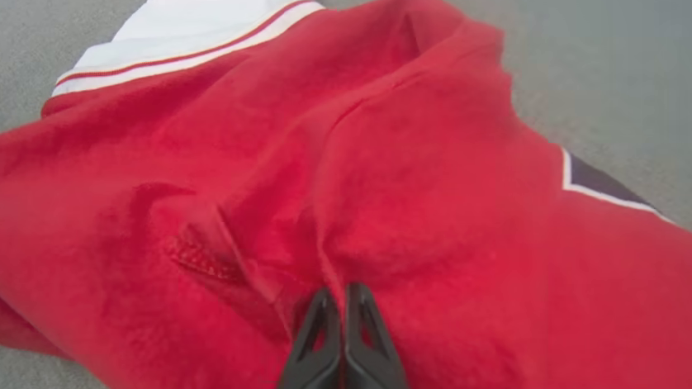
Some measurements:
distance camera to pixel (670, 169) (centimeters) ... 19.7
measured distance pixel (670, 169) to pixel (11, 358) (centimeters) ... 32.2
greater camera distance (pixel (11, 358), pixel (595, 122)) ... pixel (595, 122)
